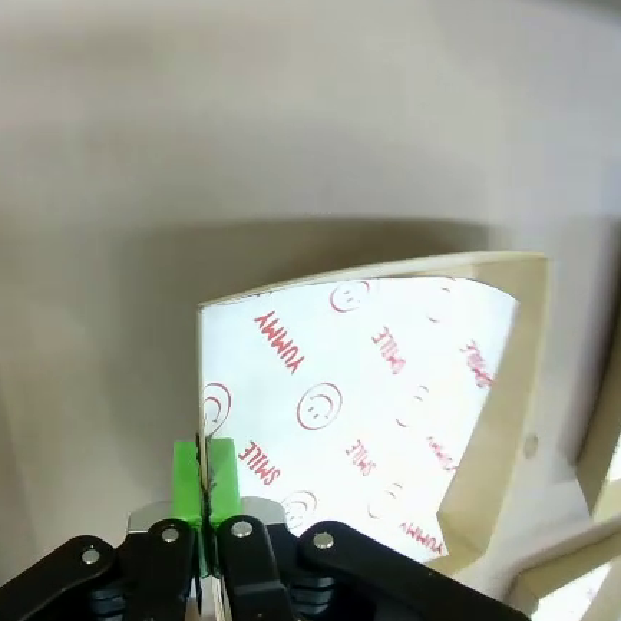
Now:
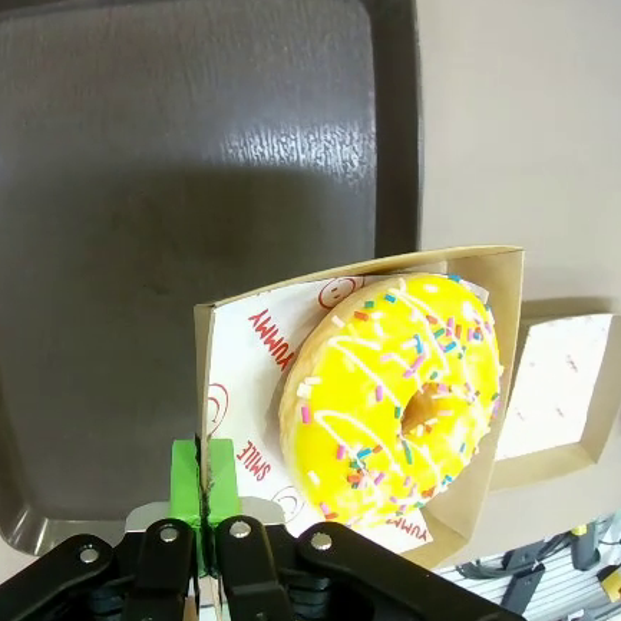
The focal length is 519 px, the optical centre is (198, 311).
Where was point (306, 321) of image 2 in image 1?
moved
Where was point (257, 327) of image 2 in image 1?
moved
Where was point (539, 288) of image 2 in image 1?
hidden
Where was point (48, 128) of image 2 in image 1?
out of view
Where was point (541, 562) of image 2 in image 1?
out of view
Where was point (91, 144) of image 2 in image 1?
out of view
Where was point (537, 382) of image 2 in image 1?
out of view
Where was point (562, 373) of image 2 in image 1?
out of view
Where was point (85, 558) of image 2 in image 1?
on the gripper
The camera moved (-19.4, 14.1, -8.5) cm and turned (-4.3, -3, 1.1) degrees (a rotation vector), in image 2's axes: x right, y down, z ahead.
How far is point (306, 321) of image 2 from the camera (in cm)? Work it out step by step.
Match in image 1: it moved, so can't triangulate
Depth ≈ 15.3 cm
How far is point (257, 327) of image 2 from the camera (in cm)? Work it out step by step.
Match in image 1: it moved, so can't triangulate
Depth ≈ 14.5 cm
